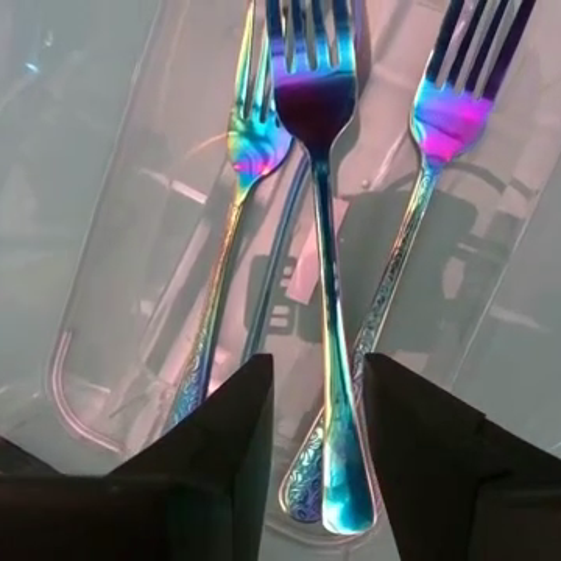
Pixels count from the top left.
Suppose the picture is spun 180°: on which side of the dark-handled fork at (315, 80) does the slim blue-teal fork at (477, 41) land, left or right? Left.
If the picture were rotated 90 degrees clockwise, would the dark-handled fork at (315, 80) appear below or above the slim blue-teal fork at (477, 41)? Above.
